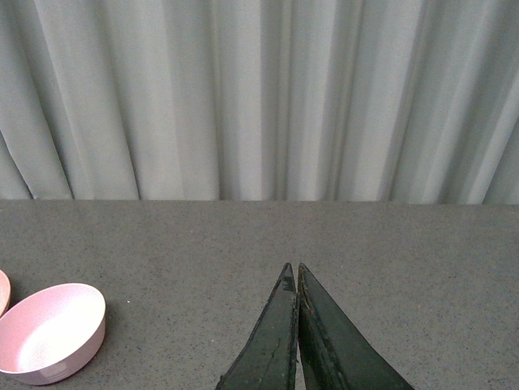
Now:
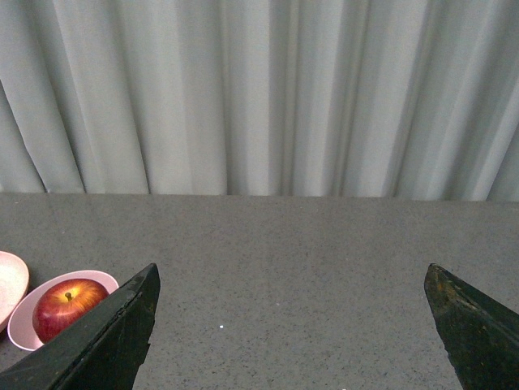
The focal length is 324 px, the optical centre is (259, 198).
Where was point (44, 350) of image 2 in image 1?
on the gripper
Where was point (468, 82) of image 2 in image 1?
[464, 84]
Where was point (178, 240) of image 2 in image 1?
[169, 248]
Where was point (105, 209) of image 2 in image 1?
[94, 216]
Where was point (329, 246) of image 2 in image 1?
[324, 253]
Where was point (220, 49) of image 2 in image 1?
[210, 51]
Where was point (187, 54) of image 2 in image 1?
[176, 56]
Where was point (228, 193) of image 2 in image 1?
[220, 198]
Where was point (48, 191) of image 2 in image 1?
[34, 197]
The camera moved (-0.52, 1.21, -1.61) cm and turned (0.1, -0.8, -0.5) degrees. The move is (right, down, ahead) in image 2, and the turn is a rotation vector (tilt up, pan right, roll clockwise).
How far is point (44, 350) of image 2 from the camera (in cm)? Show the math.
Match in image 1: it moves with the camera, so can't triangulate
Depth by eye ≈ 6.5 cm
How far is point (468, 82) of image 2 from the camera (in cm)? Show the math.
Match in image 1: (464, 84)
Lens distortion: small
Without the rotation = (464, 84) rotated by (-0.1, 0.8, 0.5) degrees = (471, 85)
Disparity in x = 471 - 468 = 3 px, too small to triangulate
Depth by eye ≈ 59.6 cm
